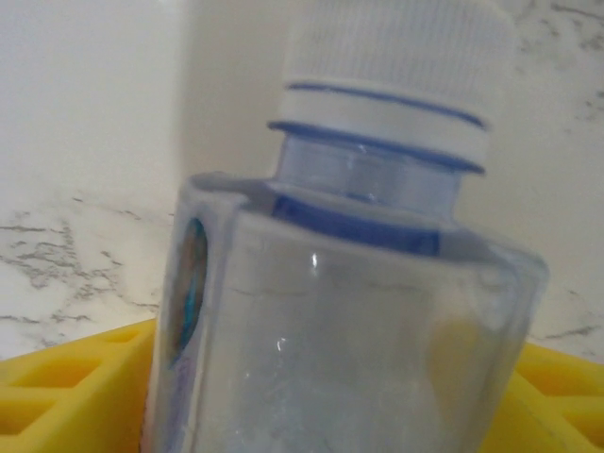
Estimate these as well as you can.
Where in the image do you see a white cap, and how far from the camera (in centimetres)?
(396, 65), 7.7cm
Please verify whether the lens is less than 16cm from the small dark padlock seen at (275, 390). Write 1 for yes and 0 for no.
Not in the image.
